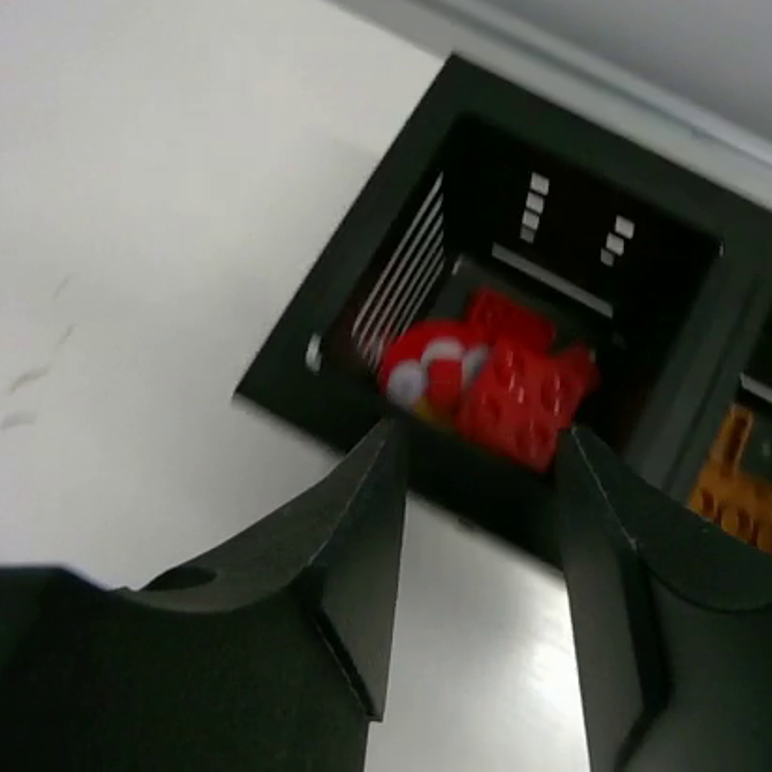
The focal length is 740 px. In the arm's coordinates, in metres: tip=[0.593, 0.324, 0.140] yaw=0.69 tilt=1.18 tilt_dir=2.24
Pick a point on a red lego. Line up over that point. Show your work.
Red lego: pixel (494, 312)
Spot straight below the gripper: (476, 454)
Offset right in the picture ~ 0.009 m
Offset up in the picture ~ 0.065 m
Picture right, in the arm's axes = (cos(yaw), sin(yaw)) = (cos(0.69), sin(0.69)) = (0.771, 0.637)
Picture up, in the arm's axes = (-sin(yaw), cos(yaw)) = (-0.637, 0.771)
Move = offset right * picture right + offset up * picture up = 0.009 * (0.771, 0.637) + 0.065 * (-0.637, 0.771) = (-0.034, 0.056) m
New position = tip + move = (0.593, 0.324) + (-0.034, 0.056) = (0.559, 0.380) m
Distance to move = sqrt((-0.034)**2 + 0.056**2) = 0.066 m
Lined up to begin with (within 0.02 m)? 0.066 >= 0.02, so no
